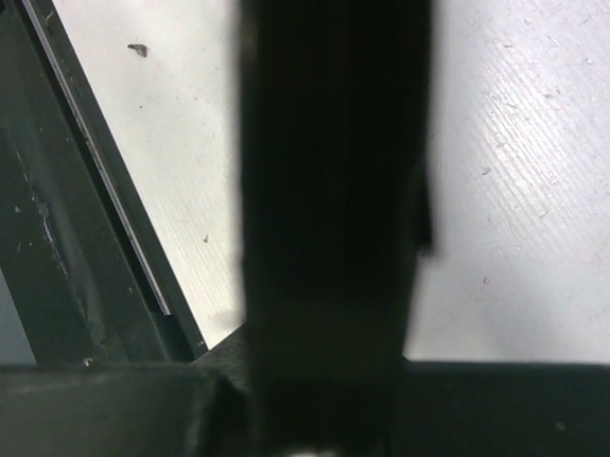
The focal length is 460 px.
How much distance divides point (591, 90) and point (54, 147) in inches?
15.71

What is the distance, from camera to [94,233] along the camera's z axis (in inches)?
14.84

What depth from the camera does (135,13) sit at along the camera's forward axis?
0.366 m

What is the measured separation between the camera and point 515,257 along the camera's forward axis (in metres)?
0.252

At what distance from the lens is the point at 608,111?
23.6 cm

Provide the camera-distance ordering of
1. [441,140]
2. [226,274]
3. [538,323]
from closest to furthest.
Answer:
[538,323] < [441,140] < [226,274]

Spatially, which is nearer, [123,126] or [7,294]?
[123,126]

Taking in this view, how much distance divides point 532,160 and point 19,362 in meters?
0.441

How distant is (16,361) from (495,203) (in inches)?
16.51

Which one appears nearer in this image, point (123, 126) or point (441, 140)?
point (441, 140)

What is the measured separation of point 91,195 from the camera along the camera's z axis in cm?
38.0

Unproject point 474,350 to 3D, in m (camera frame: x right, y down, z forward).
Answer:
(0.097, 0.070, 0.260)

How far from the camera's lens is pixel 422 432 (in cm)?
3.0

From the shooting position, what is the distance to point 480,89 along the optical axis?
26.1cm

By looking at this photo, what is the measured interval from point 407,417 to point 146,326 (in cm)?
35.4

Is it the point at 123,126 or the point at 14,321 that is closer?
the point at 123,126

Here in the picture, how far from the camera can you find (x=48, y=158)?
0.399 meters

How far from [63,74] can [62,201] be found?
0.362 feet

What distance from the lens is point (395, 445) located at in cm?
3.5

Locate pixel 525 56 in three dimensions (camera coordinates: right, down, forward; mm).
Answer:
(122, -95, 252)

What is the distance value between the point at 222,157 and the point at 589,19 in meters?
0.237

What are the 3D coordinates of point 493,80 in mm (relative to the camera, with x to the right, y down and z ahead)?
(107, -84, 259)

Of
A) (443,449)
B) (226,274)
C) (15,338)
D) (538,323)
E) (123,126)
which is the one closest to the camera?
(443,449)
